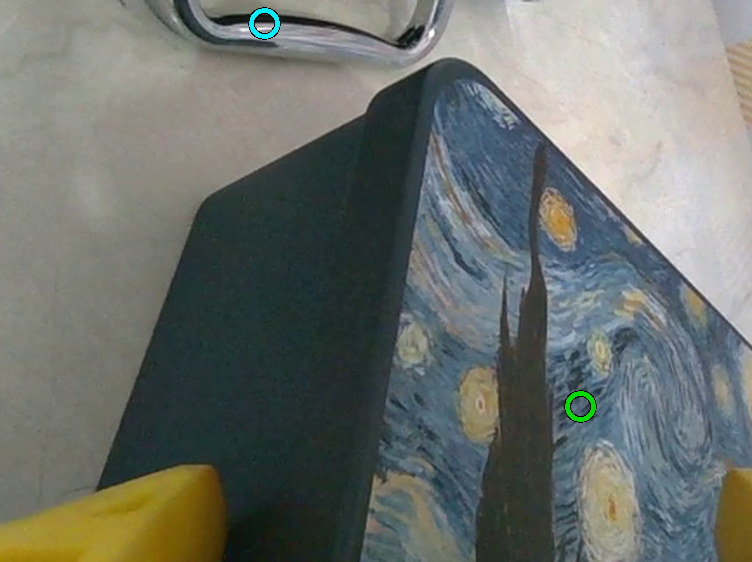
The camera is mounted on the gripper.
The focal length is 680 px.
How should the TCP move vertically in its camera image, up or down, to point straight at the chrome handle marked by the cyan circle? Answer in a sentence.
To be aimed dead at the chrome handle marked by the cyan circle, I should move in my camera view up.

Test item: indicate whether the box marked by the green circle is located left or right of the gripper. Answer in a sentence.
Relative to my fingers, the box marked by the green circle is on my right.

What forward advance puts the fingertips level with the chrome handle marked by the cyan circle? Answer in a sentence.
In the gripper's forward direction, the gap from the tips to the chrome handle marked by the cyan circle measures 117 mm.

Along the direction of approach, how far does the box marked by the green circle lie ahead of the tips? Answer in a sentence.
The along-axis distance from the fingertips to the box marked by the green circle works out to 32 mm.

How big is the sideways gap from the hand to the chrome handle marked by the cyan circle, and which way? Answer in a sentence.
I need to move sideways to line up with the chrome handle marked by the cyan circle, and the move is 53 mm left.

